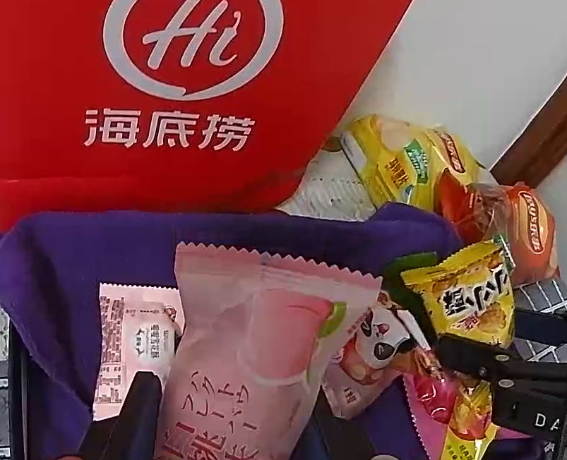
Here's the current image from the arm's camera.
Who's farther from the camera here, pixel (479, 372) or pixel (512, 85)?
Pixel (512, 85).
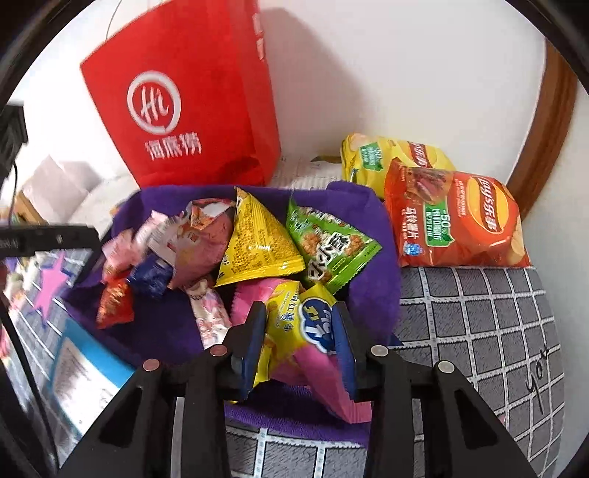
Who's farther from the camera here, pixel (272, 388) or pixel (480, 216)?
Pixel (480, 216).
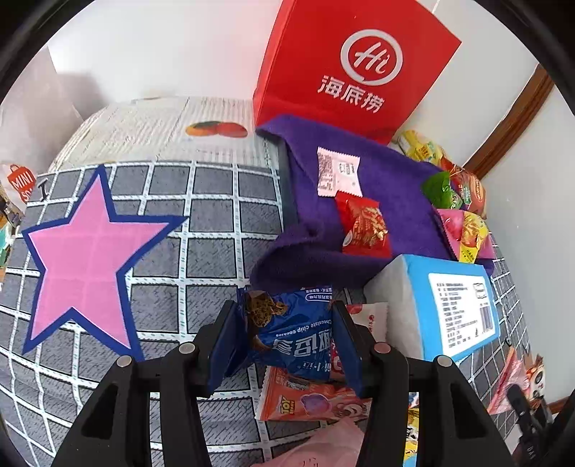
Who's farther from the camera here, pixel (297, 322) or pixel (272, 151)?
Pixel (272, 151).
